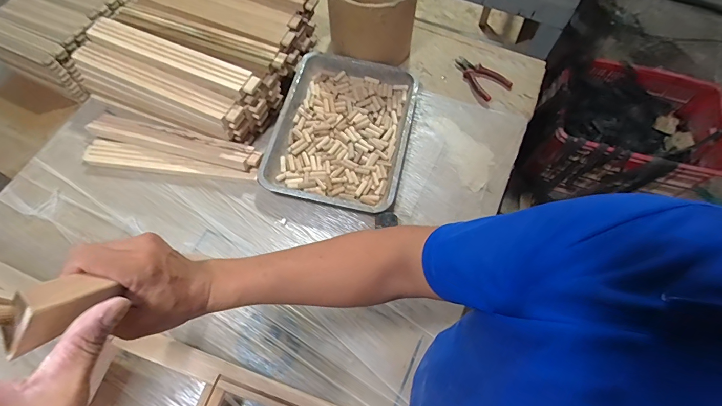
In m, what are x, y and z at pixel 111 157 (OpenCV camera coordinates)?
(-0.558, -0.102, 0.811)

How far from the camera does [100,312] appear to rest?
234mm

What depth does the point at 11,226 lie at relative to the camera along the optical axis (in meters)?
0.767

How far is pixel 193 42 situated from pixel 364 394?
0.794 metres

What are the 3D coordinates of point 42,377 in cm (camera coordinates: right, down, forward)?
(-19.1, 10.5, 21.7)

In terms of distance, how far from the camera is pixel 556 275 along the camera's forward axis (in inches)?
9.78

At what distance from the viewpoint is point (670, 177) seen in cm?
134.5

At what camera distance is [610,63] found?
1.452 metres

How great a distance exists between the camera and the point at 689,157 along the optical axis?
1.404 meters

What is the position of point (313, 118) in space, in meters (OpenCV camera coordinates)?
(-0.112, -0.198, 0.848)

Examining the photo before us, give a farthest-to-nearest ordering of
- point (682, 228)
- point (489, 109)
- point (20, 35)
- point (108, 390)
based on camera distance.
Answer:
point (20, 35) > point (489, 109) > point (108, 390) > point (682, 228)

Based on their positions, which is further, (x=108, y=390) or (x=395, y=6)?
(x=395, y=6)

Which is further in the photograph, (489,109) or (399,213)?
(489,109)

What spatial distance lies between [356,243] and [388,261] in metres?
0.040

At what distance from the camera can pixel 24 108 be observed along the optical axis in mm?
1693

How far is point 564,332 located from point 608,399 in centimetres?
4.2

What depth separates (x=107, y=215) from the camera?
0.776 metres

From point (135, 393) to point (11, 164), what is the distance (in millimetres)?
1553

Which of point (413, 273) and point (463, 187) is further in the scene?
point (463, 187)

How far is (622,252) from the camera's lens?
0.222 meters

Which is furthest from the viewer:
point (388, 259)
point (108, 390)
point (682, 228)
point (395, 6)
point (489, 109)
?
point (489, 109)

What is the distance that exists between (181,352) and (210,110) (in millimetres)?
458

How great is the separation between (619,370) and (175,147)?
0.839 metres
